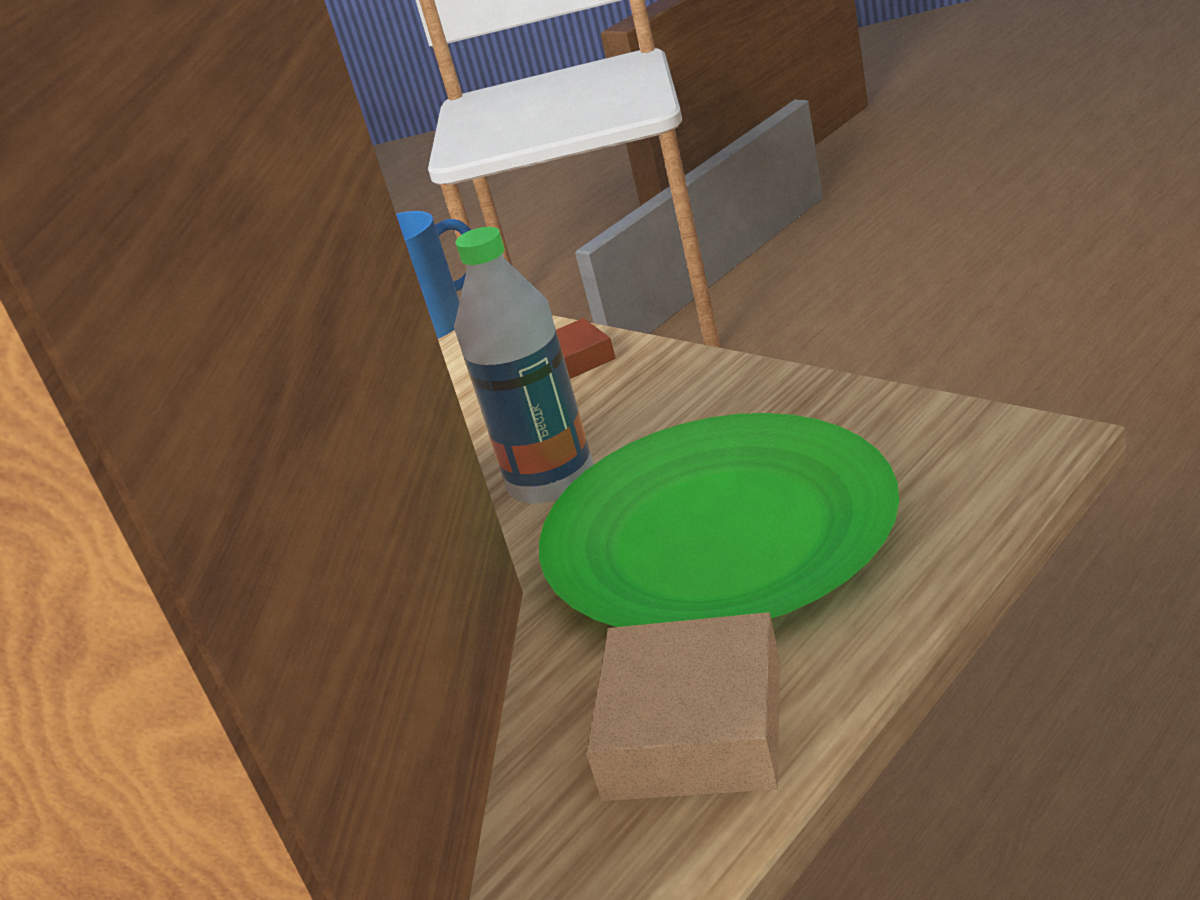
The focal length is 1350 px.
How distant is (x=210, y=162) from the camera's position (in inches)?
20.43

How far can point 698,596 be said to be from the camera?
832mm

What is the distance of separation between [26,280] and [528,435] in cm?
56.4

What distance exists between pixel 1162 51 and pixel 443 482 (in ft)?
9.830

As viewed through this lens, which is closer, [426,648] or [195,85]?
[195,85]

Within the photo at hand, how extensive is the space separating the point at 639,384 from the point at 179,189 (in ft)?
2.031

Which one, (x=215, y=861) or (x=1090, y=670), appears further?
(x=1090, y=670)

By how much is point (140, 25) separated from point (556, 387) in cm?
48.3

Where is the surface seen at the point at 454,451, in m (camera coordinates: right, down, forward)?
(-0.084, 0.001, 0.781)

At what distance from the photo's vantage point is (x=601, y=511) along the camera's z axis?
923 millimetres

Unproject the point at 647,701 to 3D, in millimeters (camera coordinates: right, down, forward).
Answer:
(25, 133, 715)

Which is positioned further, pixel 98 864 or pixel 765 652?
pixel 765 652

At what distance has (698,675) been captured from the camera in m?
0.722

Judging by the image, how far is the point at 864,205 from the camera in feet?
9.410

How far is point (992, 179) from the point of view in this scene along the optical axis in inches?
111.38

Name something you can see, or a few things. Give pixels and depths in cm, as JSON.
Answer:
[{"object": "box", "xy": [687, 709], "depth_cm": 70.3}, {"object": "plate", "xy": [719, 520], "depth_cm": 89.3}]

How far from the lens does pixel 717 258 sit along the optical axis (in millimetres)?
2707

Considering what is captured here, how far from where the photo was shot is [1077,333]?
2250mm
